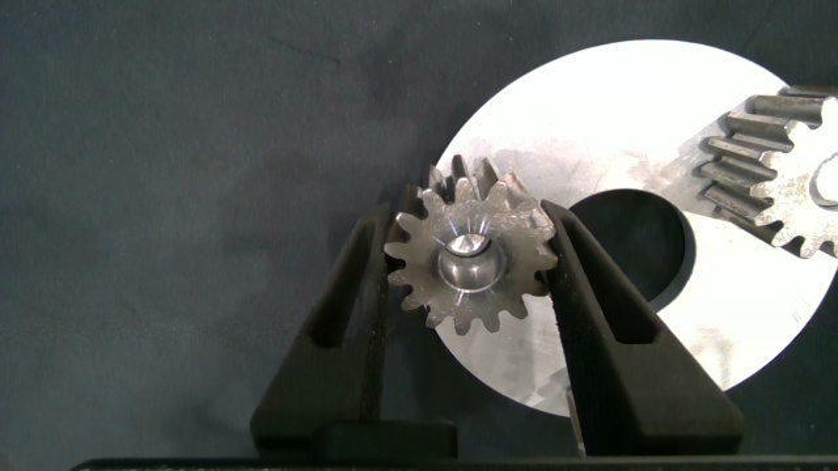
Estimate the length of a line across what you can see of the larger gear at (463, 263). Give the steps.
Real span ≈ 3.9 cm
Endpoints: (428, 311), (522, 185)
Span in pixels = sqrt((522 - 428)^2 + (311 - 185)^2) = 157 px
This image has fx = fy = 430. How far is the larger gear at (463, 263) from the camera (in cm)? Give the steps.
Distance = focal length * real span / span in pixels = 430 * 3.9 / 157 = 10.7 cm
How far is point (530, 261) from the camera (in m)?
0.100
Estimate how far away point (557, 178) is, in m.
0.133
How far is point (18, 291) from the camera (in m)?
0.190
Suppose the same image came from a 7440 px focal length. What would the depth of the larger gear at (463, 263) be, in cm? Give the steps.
Distance = focal length * real span / span in pixels = 7440 * 3.9 / 157 = 184.8 cm
